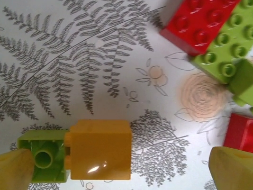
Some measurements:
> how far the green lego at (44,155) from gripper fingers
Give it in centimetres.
around 6.6 cm
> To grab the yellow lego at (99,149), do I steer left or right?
left
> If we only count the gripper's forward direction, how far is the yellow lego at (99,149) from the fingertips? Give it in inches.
around 0.6 in
